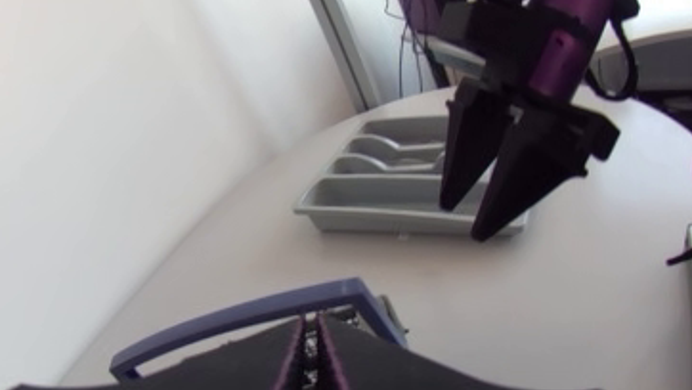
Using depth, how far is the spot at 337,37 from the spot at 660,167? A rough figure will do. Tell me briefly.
30 inches or so.

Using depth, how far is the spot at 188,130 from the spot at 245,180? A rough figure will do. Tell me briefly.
7 inches or so.

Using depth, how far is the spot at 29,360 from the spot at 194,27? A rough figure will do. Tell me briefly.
31 inches or so.

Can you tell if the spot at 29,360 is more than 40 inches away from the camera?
no

